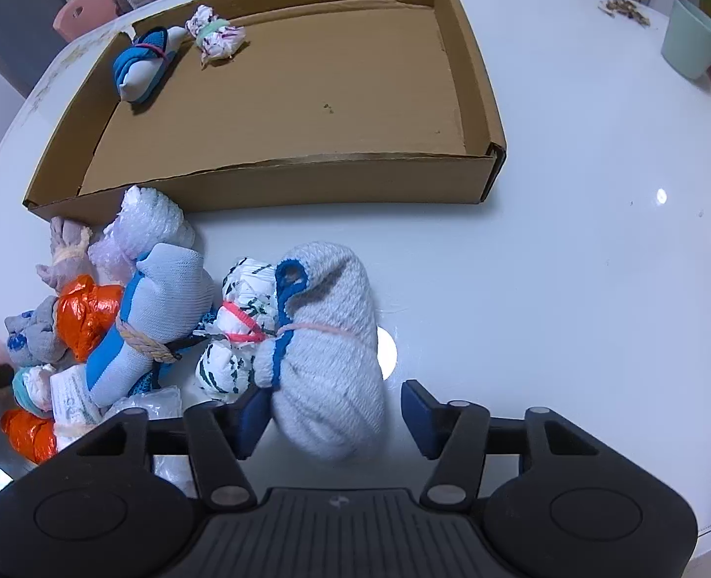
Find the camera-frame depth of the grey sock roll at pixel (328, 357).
11.7 centimeters
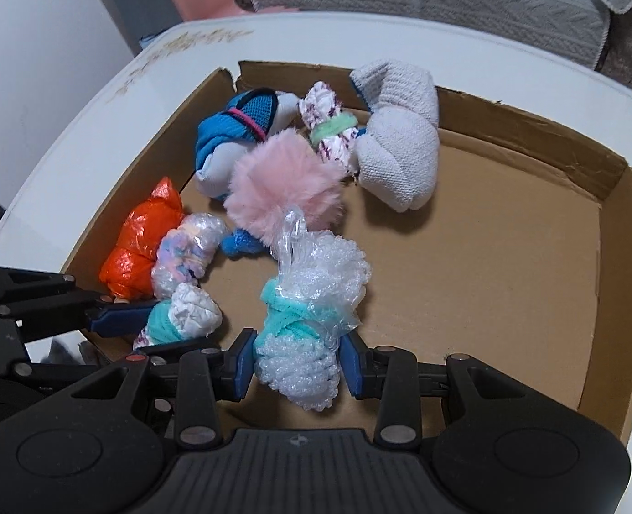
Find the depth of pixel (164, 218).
20.0 centimeters
